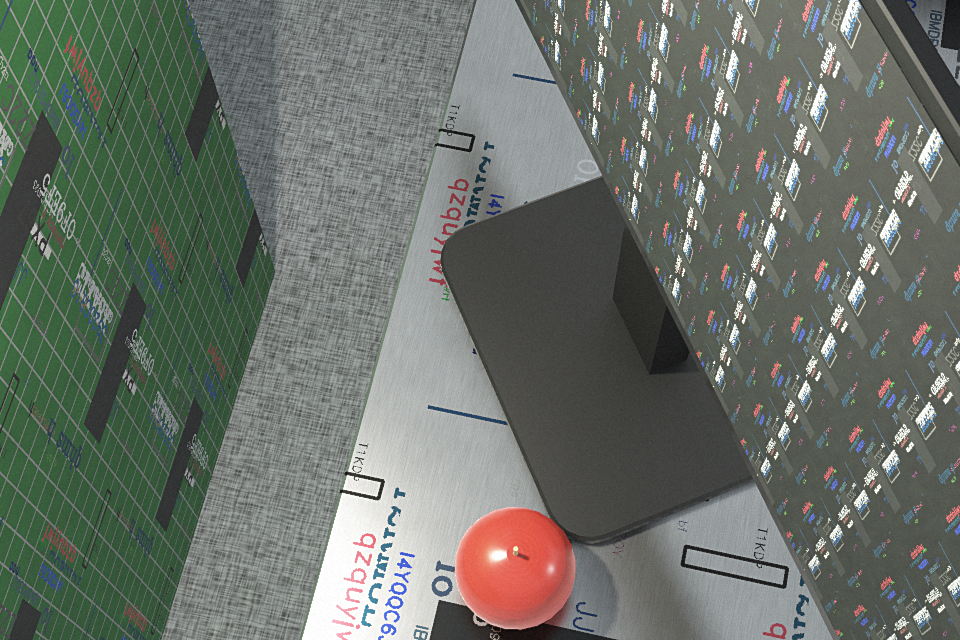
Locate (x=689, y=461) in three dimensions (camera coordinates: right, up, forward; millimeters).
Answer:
(124, -84, 898)

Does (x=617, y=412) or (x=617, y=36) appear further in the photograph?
(x=617, y=412)

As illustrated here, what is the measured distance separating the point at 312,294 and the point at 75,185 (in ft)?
2.223

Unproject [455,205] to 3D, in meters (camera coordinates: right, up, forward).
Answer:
(-0.016, 0.074, 0.979)

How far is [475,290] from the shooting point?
0.944 m

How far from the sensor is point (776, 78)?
53.5 cm

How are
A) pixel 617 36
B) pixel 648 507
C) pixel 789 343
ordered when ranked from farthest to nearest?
pixel 648 507
pixel 617 36
pixel 789 343

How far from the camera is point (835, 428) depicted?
607 mm

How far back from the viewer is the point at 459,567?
0.839 metres

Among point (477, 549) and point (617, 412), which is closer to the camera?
point (477, 549)

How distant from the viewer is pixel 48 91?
3.511 feet

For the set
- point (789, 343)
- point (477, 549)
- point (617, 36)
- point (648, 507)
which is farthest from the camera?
point (648, 507)

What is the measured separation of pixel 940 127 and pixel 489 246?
0.538 metres

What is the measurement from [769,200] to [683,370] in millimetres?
345

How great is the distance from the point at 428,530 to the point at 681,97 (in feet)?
1.157

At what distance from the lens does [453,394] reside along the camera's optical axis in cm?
92.7

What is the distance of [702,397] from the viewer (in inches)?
35.98

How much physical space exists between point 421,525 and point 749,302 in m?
0.312

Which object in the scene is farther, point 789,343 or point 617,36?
point 617,36

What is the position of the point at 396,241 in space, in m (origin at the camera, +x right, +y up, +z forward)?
(-0.102, 0.095, 1.846)

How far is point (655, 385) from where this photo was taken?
91.7cm

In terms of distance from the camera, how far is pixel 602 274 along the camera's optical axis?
94.7cm

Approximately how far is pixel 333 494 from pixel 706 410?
0.876 metres
